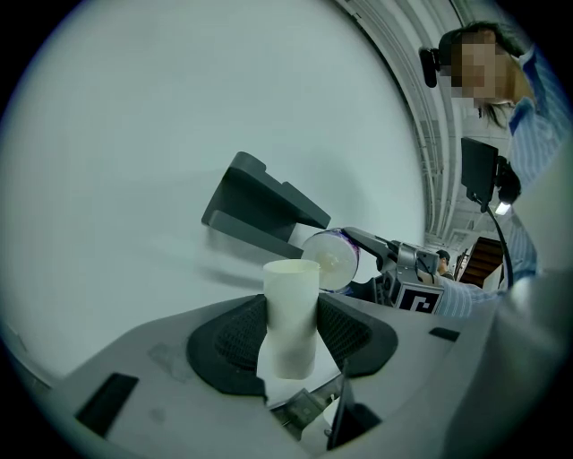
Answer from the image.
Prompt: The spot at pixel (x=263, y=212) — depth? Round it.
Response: 24 centimetres

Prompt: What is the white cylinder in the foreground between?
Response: It is between the black jaws of the gripper.

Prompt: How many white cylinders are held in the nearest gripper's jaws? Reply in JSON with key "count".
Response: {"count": 1}

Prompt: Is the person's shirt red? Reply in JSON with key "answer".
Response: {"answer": "no"}

